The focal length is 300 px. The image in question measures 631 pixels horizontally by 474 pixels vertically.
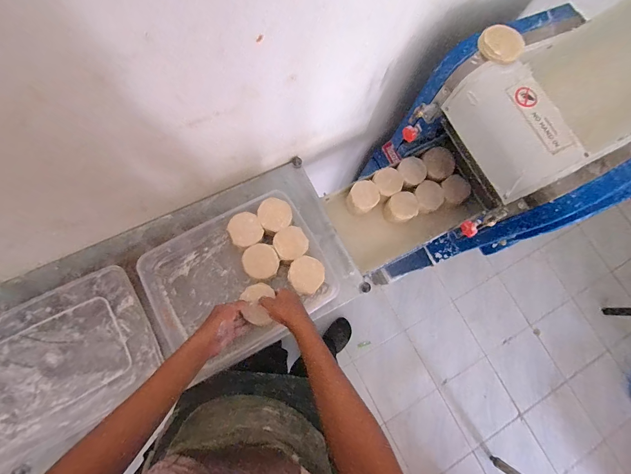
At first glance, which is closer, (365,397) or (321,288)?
(321,288)

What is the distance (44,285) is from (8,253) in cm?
11.6

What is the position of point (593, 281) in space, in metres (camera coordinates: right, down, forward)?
(1.490, 0.238, 1.587)

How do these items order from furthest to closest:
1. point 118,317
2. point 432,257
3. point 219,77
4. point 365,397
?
point 365,397 > point 432,257 > point 118,317 > point 219,77

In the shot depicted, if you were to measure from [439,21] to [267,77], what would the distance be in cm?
35.3

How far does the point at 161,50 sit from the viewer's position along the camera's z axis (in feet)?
1.19

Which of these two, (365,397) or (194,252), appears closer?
(194,252)

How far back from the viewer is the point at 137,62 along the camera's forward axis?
36.1cm

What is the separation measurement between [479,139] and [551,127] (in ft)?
0.36

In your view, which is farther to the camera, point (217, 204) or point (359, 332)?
point (359, 332)

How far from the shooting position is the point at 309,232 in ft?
2.25

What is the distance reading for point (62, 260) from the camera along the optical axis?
65.3 cm

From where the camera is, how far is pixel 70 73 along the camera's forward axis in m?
0.35

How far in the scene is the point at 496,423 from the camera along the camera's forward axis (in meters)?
1.42

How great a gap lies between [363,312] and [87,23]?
1.41 m

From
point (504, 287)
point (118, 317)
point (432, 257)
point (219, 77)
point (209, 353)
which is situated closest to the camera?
point (219, 77)

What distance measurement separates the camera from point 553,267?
5.163ft

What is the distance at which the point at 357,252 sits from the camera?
0.88 metres

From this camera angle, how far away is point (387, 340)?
1474mm

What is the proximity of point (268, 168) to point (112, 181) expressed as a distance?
0.34 m

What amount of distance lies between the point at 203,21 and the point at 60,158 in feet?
0.92

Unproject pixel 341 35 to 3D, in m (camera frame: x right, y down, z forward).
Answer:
(0.043, -0.329, 0.485)

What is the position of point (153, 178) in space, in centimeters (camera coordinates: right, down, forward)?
(-32.3, -11.7, 59.1)
